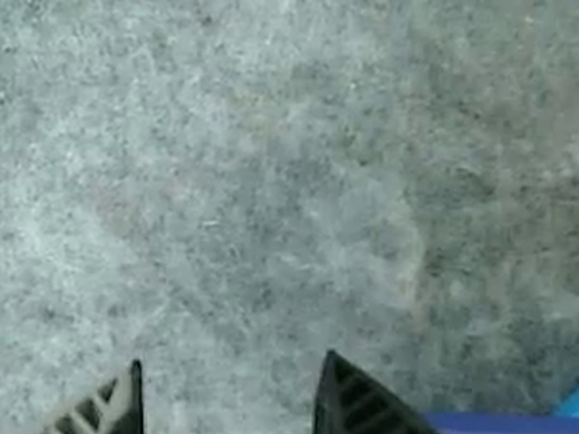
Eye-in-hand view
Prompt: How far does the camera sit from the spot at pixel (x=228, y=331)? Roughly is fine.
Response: 15 cm.

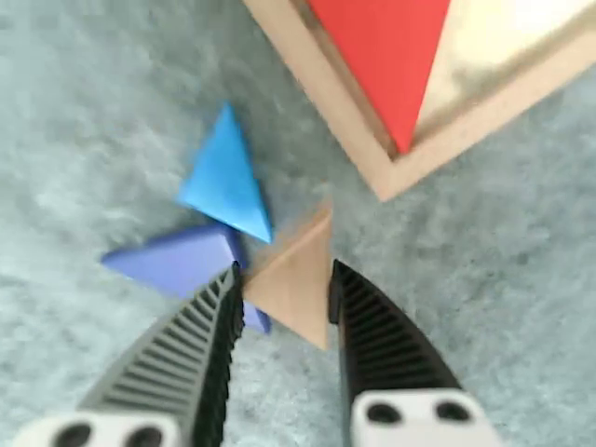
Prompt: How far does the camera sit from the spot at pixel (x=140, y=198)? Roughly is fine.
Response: 15 cm.

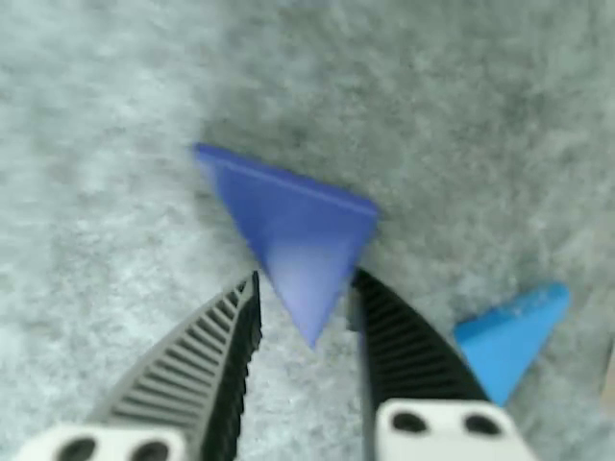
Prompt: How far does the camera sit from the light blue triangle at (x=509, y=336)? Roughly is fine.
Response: 13 cm.

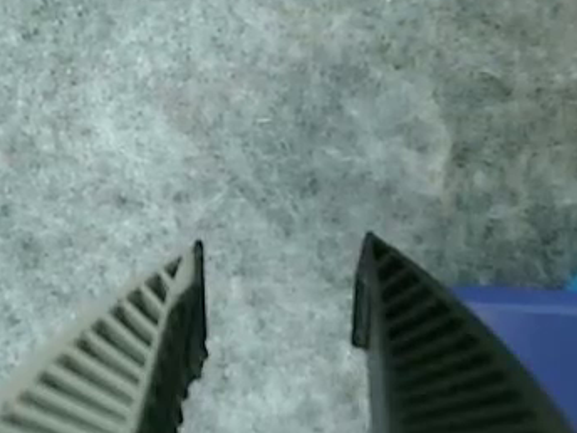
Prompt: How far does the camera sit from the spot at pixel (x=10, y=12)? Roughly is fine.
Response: 15 cm.

